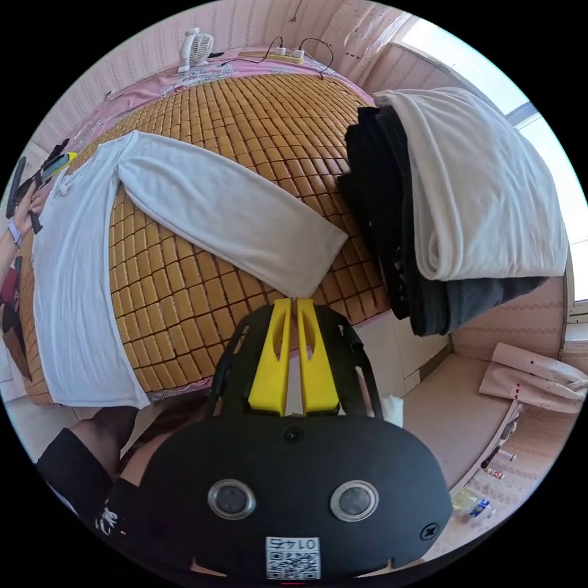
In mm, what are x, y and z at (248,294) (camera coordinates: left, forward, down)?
(54, 193, -6)

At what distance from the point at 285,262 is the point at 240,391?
162 mm

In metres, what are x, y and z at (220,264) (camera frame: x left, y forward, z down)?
(0.089, 0.189, -0.042)

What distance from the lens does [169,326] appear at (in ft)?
0.574

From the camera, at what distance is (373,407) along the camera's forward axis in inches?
2.20

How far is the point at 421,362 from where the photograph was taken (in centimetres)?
85.2

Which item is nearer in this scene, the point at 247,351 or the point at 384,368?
the point at 247,351

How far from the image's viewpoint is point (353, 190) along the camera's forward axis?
211mm

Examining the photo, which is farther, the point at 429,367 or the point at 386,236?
the point at 429,367

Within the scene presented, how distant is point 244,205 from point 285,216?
5.6cm

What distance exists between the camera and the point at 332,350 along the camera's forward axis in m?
0.078

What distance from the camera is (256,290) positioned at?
195 millimetres

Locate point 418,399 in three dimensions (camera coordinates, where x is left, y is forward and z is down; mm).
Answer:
(-744, 777, 597)

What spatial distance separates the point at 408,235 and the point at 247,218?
178 mm

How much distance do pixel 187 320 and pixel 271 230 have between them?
148 millimetres

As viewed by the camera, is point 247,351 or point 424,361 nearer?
point 247,351

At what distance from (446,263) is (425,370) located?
1188 millimetres

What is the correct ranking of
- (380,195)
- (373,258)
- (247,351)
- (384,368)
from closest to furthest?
(247,351)
(380,195)
(373,258)
(384,368)

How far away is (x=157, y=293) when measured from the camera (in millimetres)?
173

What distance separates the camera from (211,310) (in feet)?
0.606

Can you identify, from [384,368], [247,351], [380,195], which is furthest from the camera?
[384,368]

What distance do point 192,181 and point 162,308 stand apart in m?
0.180

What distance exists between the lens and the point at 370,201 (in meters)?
0.150
